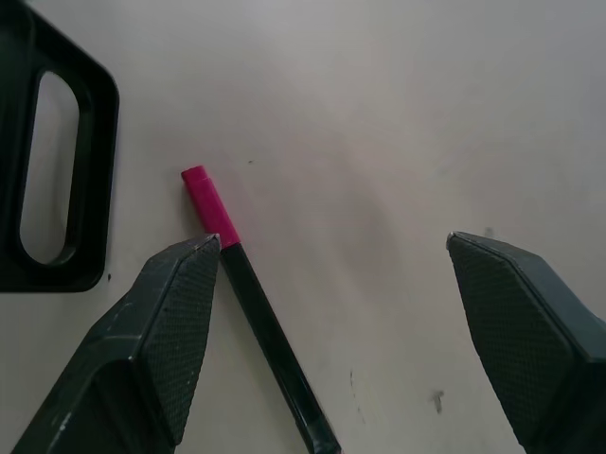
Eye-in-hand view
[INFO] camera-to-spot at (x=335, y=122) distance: 15.8 cm.
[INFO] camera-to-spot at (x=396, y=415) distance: 13.4 cm.
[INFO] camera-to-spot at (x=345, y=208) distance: 15.0 cm.
